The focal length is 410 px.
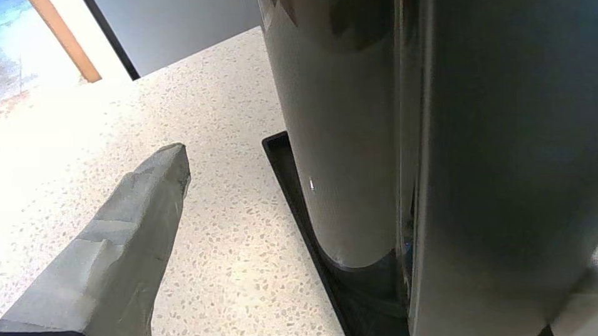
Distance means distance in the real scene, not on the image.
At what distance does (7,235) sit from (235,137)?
217 mm

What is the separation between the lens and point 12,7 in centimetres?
316.9

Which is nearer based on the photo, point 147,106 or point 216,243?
point 216,243

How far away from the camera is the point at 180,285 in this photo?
0.285 m

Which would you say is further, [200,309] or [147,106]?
[147,106]

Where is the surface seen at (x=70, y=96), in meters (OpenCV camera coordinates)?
(-1.179, -0.372, 2.094)

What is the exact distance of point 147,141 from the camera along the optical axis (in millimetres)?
402

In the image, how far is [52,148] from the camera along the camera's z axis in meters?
0.426

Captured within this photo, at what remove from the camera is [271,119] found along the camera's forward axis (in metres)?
0.384

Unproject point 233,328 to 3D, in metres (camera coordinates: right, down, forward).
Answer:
(-0.041, 0.102, 0.255)

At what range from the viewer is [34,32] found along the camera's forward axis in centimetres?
274.2

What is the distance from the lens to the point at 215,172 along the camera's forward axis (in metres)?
0.353

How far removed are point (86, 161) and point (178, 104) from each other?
0.107 meters

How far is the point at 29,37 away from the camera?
2.694 metres

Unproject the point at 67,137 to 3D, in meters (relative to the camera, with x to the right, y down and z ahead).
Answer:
(-0.248, -0.032, 0.434)

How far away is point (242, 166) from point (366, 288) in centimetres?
16.3

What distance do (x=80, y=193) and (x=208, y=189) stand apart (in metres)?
0.128

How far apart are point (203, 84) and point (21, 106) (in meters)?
2.192

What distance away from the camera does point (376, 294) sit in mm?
230
